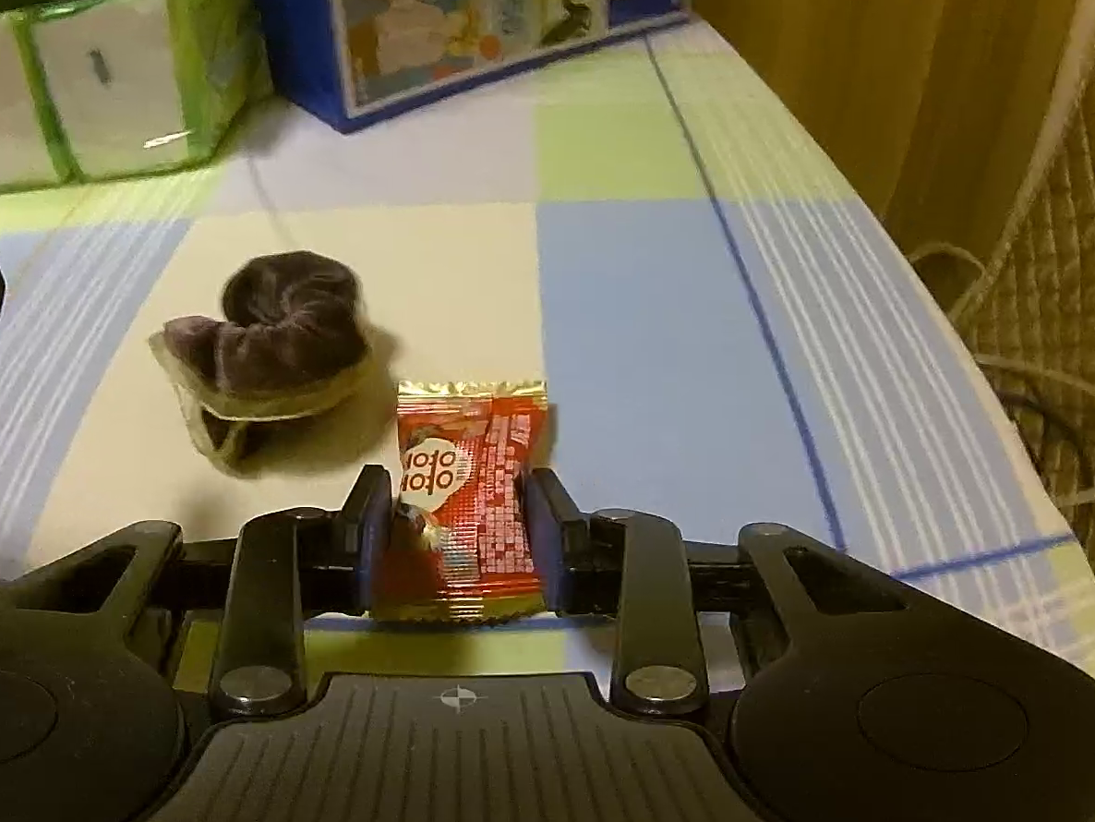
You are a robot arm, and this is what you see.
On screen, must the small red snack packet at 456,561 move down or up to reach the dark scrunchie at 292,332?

up

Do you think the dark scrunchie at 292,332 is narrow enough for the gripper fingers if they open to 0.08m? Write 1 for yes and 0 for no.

1

